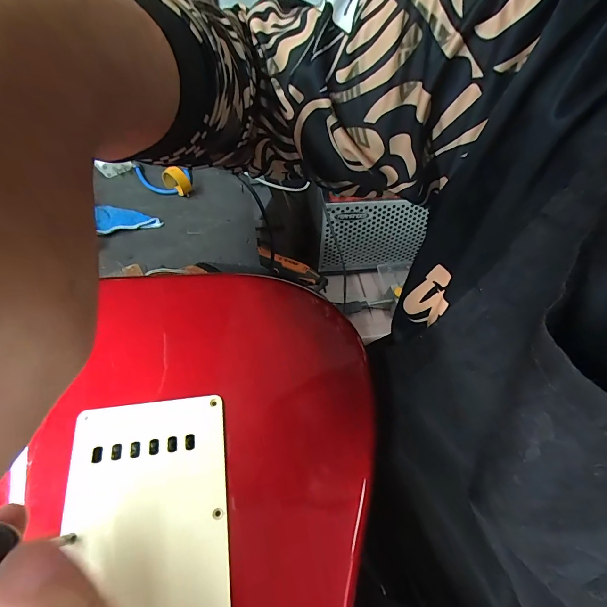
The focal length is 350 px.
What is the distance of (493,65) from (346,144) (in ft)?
0.311

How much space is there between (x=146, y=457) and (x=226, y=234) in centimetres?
29.7

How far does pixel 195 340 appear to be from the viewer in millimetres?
310

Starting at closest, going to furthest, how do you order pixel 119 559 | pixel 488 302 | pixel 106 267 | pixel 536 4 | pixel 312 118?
1. pixel 536 4
2. pixel 119 559
3. pixel 488 302
4. pixel 312 118
5. pixel 106 267

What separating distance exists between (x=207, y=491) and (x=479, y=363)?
0.653 feet

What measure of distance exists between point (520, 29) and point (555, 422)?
0.596ft

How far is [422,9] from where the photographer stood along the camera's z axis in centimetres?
18.8

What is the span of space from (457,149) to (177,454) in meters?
0.257

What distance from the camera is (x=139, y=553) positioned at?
18.9cm

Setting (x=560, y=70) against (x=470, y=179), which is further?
(x=470, y=179)

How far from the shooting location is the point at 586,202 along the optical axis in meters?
0.170

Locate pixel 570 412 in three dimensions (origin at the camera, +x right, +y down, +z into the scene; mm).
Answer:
(102, 42, 132)

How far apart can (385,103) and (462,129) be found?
5.2 cm

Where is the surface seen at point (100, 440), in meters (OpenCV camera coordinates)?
(-0.127, 0.086, 0.216)

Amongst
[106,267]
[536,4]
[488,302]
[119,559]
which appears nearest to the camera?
[536,4]

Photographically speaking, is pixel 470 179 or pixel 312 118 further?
pixel 312 118

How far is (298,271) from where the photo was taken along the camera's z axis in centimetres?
86.0

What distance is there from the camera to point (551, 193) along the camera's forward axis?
183 mm

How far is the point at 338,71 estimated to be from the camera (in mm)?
226

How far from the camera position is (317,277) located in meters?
0.859

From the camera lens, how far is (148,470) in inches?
8.33

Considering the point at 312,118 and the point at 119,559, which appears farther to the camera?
the point at 312,118

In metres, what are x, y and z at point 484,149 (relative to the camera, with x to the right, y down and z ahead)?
(0.099, -0.084, 0.189)
